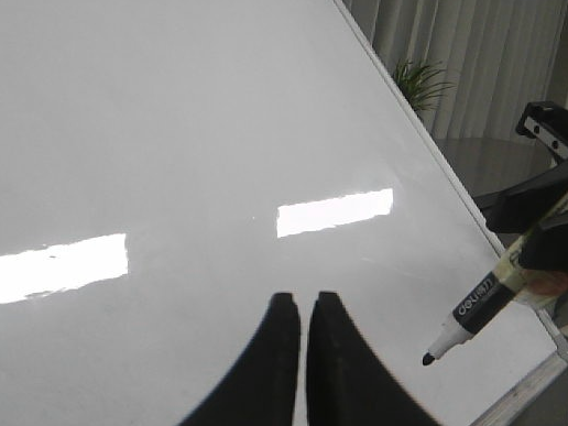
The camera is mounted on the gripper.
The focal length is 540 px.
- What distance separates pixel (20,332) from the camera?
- 0.275 metres
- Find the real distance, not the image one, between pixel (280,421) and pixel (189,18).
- 0.462 metres
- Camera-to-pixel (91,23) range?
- 0.399 metres
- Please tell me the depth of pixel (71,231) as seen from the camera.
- 0.313 metres
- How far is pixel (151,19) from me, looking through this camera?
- 0.444 metres
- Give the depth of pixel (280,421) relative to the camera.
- 0.071 metres
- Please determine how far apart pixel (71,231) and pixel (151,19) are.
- 0.214 metres
